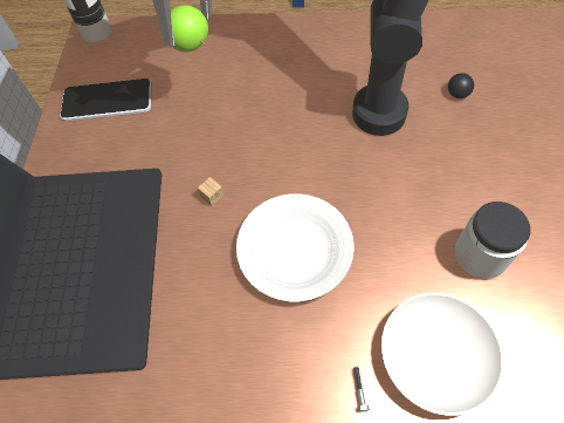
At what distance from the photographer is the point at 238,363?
2.188 ft

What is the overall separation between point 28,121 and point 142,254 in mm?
696

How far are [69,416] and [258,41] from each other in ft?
2.258

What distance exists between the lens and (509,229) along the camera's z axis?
0.633m

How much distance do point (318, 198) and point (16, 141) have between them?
2.633ft

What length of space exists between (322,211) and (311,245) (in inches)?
2.11

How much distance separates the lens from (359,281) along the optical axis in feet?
2.338

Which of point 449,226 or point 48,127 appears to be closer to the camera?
point 449,226

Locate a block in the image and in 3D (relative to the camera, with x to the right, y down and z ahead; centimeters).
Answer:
(211,191), at (-10.6, -3.0, 76.3)

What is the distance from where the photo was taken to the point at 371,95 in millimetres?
784

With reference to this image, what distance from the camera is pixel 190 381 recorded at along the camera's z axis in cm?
65.9

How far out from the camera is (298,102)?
873 millimetres

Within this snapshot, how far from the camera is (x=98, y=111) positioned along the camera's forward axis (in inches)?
34.31

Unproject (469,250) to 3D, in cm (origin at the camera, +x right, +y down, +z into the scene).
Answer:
(24.7, 5.0, 66.6)

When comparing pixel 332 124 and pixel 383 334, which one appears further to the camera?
pixel 332 124

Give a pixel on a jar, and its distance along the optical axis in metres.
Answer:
(492,239), 0.627 metres

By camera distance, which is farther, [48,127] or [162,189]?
[48,127]

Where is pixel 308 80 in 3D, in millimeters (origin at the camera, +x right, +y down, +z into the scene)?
(48, -235, 897)

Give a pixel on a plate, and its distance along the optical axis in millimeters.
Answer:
(295, 247), 737 millimeters

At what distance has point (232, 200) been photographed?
2.573 feet
